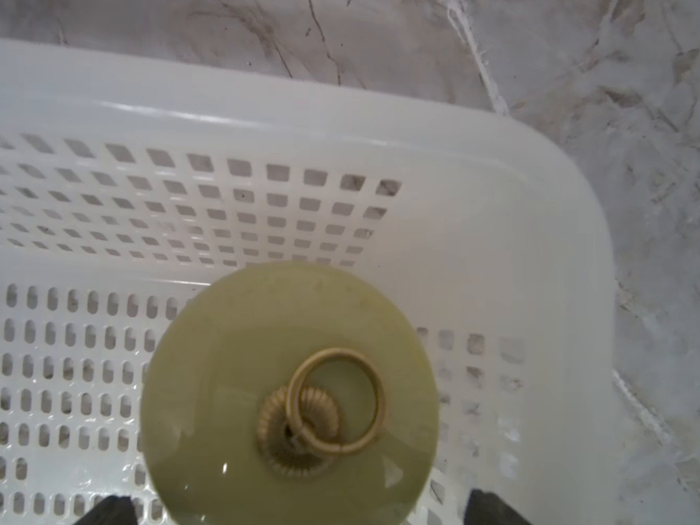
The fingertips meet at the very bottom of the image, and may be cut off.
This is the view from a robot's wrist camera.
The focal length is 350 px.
Give the end-effector-frame move to the white lattice basket located at (x=34, y=189), all three parts. (Unit: centimeters) Use a full sentence. Answer: I can touch the white lattice basket located at (x=34, y=189) with my fingertips by moving 8.7 centimeters left, 7.0 centimeters up and 5.5 centimeters forward.
